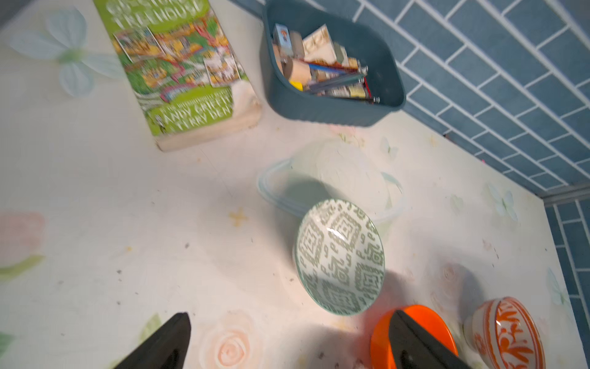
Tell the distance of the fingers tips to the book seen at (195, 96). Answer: 9.6 inches
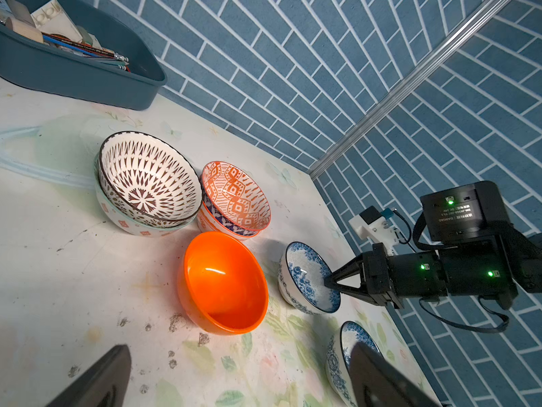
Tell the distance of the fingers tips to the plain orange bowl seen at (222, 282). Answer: 7.9 inches
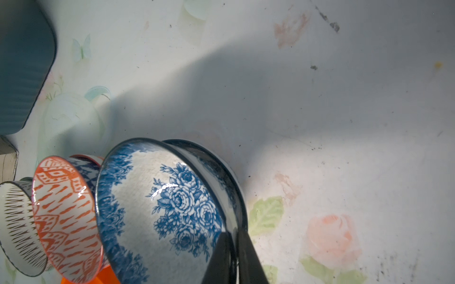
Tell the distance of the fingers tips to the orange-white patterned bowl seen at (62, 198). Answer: 8.7 inches
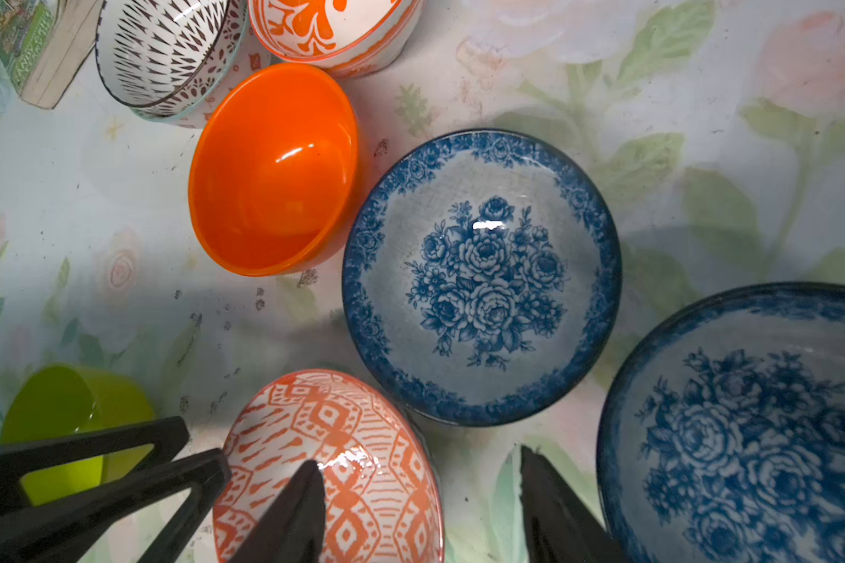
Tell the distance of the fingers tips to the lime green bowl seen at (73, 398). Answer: 11.9 inches
